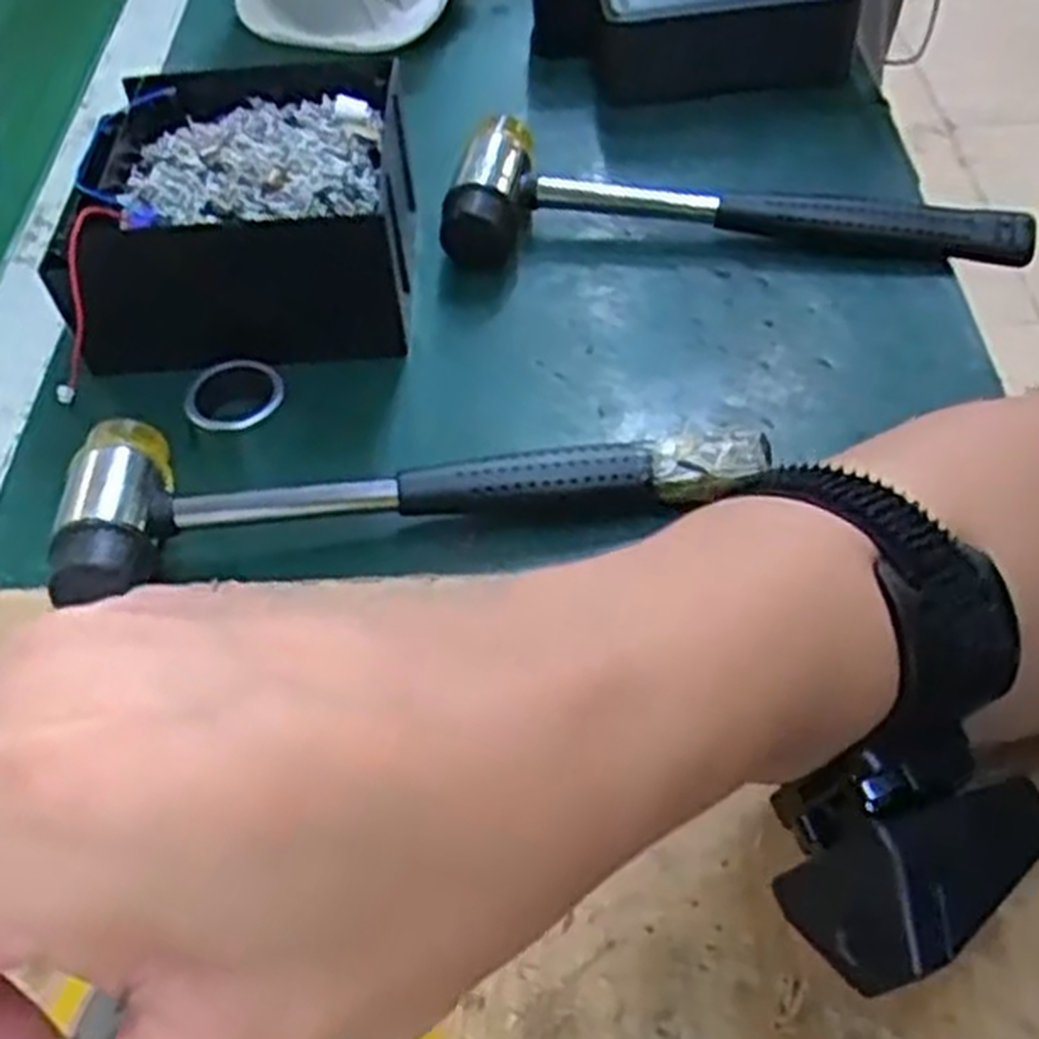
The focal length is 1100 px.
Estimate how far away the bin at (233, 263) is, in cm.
48.8
